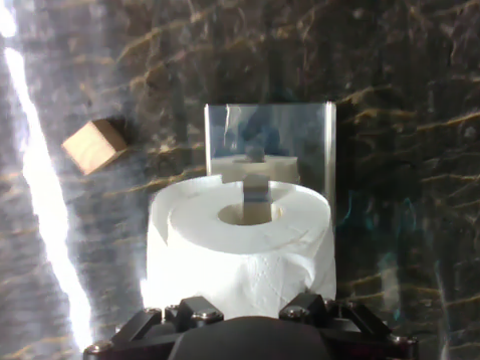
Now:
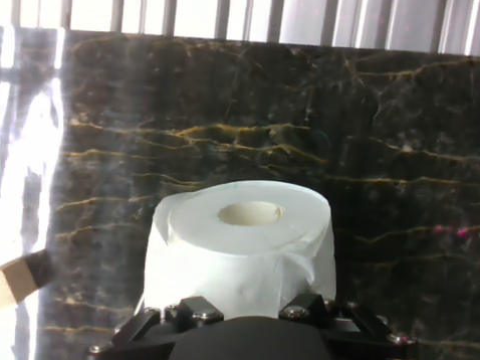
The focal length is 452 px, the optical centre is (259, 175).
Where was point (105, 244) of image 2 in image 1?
[182, 77]
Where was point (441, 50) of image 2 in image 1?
out of view
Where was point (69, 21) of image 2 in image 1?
out of view
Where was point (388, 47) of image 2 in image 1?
out of view
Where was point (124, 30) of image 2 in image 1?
out of view
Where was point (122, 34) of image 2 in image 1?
out of view
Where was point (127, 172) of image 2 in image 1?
out of view
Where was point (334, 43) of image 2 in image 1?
out of view
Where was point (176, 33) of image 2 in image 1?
out of view
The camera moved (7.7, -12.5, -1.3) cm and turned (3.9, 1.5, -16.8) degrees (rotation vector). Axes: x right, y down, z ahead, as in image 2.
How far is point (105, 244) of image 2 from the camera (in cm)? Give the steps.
In image 1: (182, 77)
Lens distortion: small
Without the rotation = (182, 77) rotated by (-3.9, -1.5, 16.8) degrees = (198, 89)
Disparity in y = 89 - 244 = -155 px
Pixels from centre = 89 - 175 = -86 px
Depth = (focal length * move down - pixels from centre * move ahead) / disparity = (452 * (-12.5) - (-86) * (-1.3)) / (-155) = (-5650 - 111.8) / (-155) = -5761.8 / (-155) = 37.2 cm
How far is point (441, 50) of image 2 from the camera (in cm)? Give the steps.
In image 1: out of view, so can't triangulate
Estimated depth ≈ 34.1 cm
